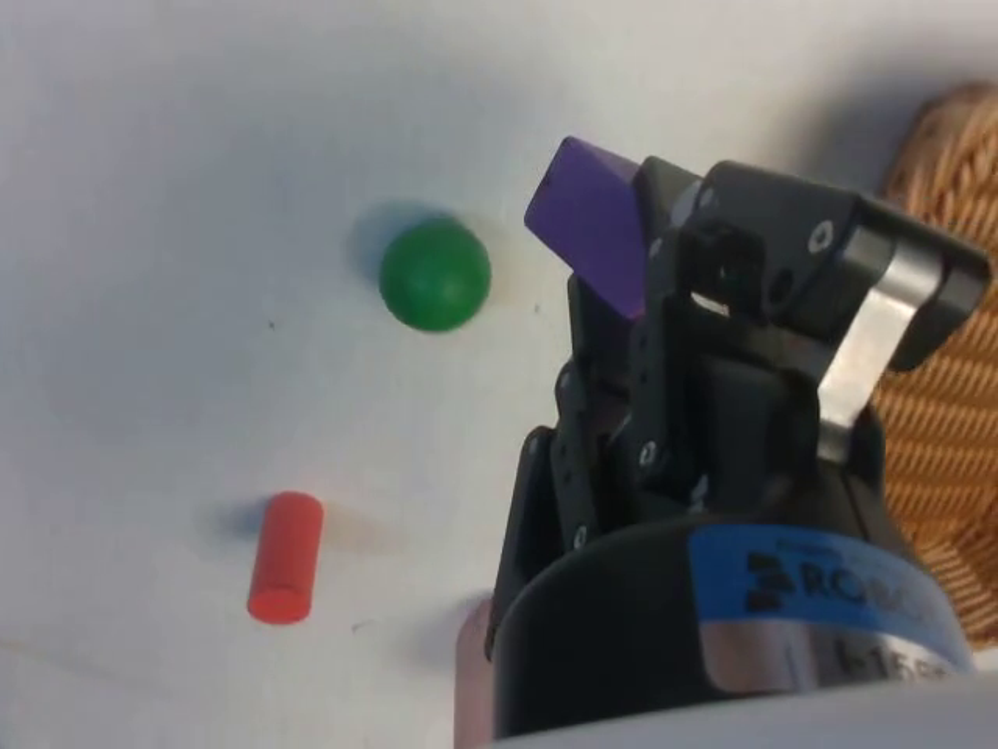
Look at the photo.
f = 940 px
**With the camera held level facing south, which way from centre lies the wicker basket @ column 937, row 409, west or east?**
west

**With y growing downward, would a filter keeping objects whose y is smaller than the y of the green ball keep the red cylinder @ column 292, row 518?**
no

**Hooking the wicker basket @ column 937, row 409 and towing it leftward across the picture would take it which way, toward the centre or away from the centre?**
toward the centre

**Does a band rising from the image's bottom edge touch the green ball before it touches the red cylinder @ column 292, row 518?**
no

